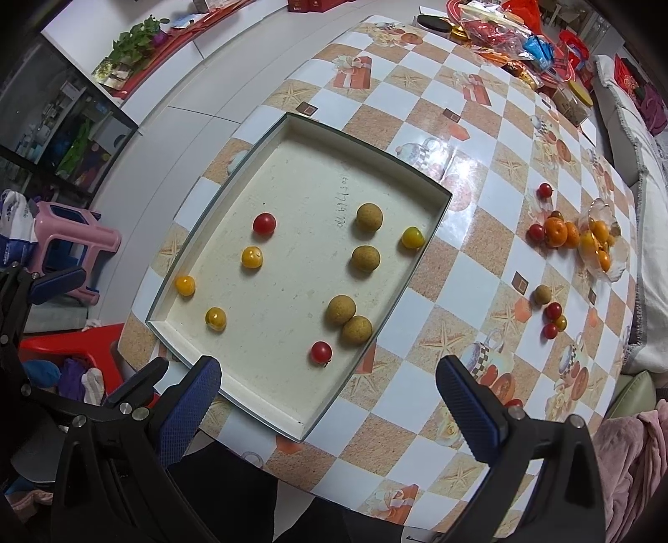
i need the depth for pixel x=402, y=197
26.4 centimetres.
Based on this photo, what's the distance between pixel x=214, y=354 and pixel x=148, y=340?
10.2 centimetres.
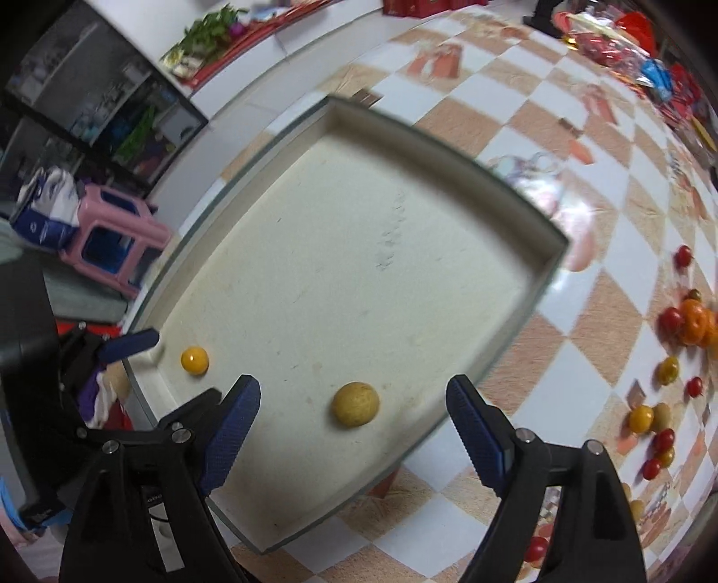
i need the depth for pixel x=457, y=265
16.5 centimetres.
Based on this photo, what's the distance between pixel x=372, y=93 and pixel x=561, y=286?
23.6 centimetres.
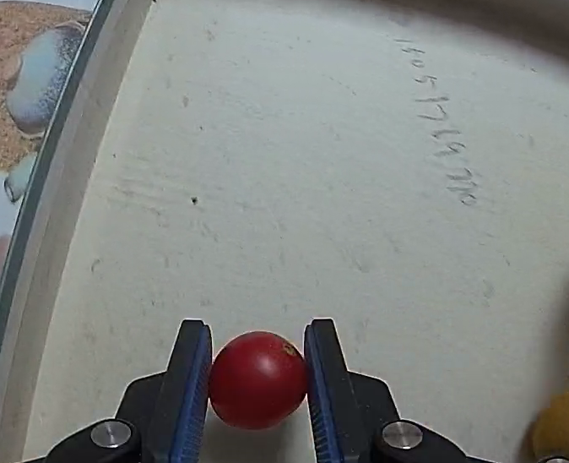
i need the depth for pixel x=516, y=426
15.3 centimetres.
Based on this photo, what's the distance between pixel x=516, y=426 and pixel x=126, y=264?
13.7 centimetres.
